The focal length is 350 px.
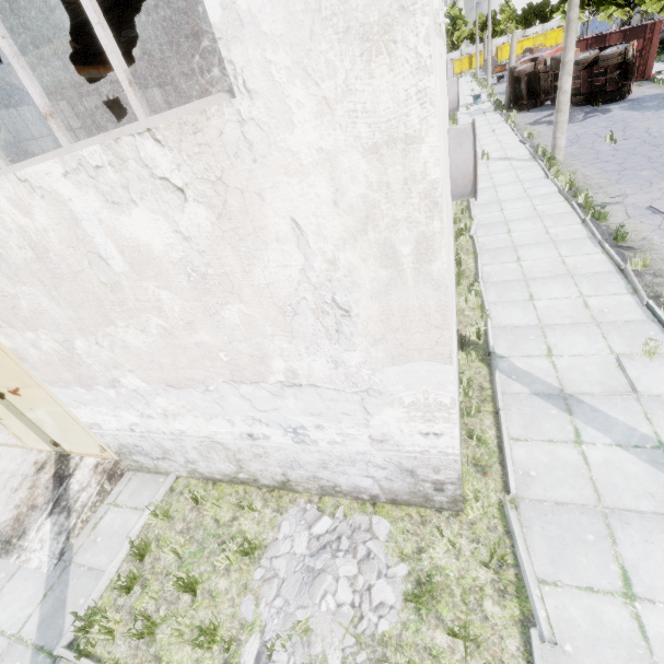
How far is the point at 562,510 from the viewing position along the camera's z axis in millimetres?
4724

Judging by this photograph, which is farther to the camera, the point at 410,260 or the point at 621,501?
the point at 621,501

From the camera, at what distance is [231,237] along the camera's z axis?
310cm

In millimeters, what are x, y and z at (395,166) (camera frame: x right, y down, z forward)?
(436, -1140, 2425)

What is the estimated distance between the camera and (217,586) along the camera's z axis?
5.01 metres

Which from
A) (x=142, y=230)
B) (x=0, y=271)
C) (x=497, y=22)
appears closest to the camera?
(x=142, y=230)

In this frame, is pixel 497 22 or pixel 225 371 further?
pixel 497 22

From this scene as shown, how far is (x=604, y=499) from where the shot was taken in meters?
4.71

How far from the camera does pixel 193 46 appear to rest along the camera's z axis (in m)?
26.0

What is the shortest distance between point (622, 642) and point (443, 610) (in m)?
1.76

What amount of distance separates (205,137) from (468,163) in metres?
8.68

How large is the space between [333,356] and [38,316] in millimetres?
4018

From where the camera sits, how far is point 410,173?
95.5 inches

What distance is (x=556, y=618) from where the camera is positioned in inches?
153

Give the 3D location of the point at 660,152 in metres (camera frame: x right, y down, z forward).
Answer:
(12.53, -6.85, 13.53)

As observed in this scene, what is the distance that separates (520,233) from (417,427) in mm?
9634

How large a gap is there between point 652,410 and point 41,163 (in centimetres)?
844

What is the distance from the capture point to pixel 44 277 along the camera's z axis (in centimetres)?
407

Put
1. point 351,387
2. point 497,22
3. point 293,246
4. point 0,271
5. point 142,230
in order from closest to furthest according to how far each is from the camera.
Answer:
1. point 293,246
2. point 142,230
3. point 351,387
4. point 0,271
5. point 497,22

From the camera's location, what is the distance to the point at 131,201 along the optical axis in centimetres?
313

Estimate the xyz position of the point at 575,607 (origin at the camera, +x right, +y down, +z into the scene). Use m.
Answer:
(2.72, 3.08, 3.93)

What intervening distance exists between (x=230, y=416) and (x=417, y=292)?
3289 millimetres

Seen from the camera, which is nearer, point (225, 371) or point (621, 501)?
point (225, 371)
